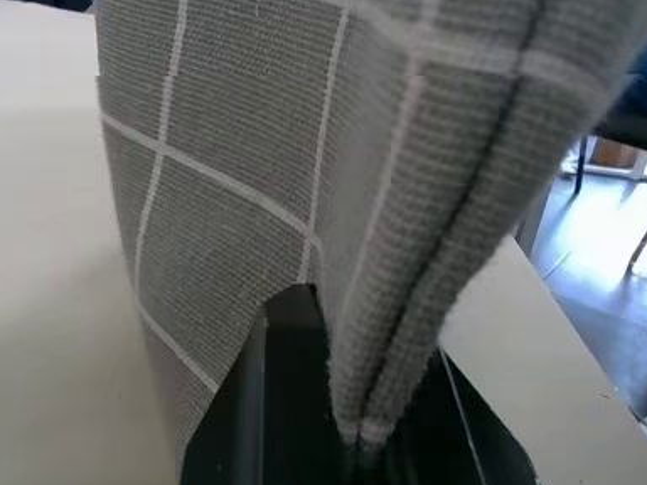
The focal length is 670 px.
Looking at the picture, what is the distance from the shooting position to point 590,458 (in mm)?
176

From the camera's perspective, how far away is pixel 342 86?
0.085 m

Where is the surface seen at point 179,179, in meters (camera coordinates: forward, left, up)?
(0.119, 0.026, 0.011)

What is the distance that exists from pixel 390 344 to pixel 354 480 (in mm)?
13

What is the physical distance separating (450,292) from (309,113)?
0.139 feet

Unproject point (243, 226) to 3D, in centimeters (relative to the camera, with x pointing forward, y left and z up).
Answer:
(10.8, 1.3, 0.3)

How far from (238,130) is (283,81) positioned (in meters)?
0.013

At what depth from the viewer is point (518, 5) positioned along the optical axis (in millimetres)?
60

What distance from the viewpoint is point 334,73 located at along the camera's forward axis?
88 millimetres

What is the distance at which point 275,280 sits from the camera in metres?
0.104

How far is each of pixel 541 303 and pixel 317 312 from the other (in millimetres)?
191

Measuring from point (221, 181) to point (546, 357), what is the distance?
147 mm

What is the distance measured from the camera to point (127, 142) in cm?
13.0

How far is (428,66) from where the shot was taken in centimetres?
6.2

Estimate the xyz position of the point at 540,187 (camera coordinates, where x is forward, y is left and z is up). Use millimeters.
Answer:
(62, -20, 5)

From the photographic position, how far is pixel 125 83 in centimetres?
12.8

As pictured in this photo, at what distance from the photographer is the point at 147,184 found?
127mm
